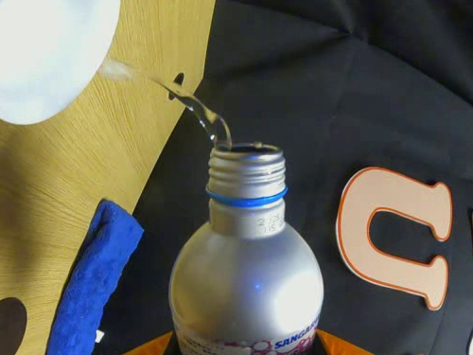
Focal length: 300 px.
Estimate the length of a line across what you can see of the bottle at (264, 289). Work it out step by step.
Real size ≈ 5.1 cm
Endpoints: (169, 289), (322, 289)
Size in the image = 322 - 169 = 153 px
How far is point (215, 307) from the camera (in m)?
0.09
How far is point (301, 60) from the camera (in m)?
0.67
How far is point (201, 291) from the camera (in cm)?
8.9
